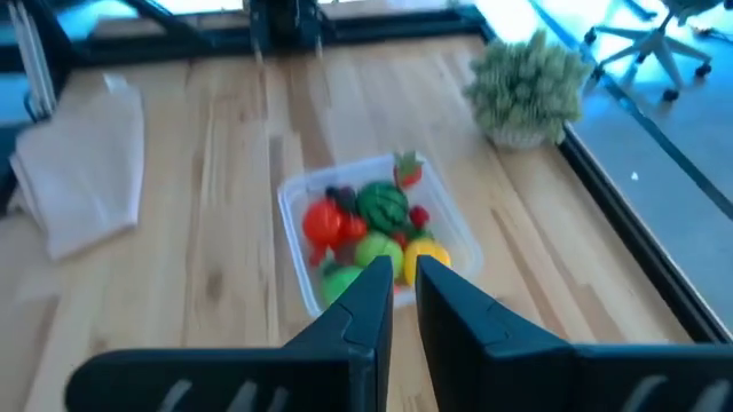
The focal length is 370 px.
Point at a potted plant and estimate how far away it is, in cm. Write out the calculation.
Position in the image: (522, 92)
Edge pixels: (511, 147), (539, 31)
Span in the image = √((539 - 511)² + (147 - 31)²) = 119 px
Physical span ≈ 15.6 cm
Distance from the camera = focal length × physical span / span in the image = 370 × 15.6 / 119 = 48.5 cm
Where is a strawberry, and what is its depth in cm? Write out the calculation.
Position in the image: (408, 166)
Edge pixels: (407, 152), (407, 187)
Span in the image = 187 - 152 = 35 px
Physical span ≈ 4.0 cm
Distance from the camera = focal length × physical span / span in the image = 370 × 4.0 / 35 = 42.3 cm
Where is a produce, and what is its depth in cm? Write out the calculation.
Position in the image: (375, 246)
Edge pixels: (358, 245), (402, 260)
Span in the image = √((402 - 358)² + (260 - 245)²) = 46 px
Physical span ≈ 5.0 cm
Distance from the camera = focal length × physical span / span in the image = 370 × 5.0 / 46 = 40.2 cm
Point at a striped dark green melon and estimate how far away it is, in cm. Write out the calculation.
Position in the image: (383, 205)
Edge pixels: (367, 184), (399, 227)
Span in the image = √((399 - 367)² + (227 - 184)²) = 54 px
Physical span ≈ 6.1 cm
Distance from the camera = focal length × physical span / span in the image = 370 × 6.1 / 54 = 41.8 cm
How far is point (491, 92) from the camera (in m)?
0.48
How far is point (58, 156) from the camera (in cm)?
52.4
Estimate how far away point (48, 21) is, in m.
0.59
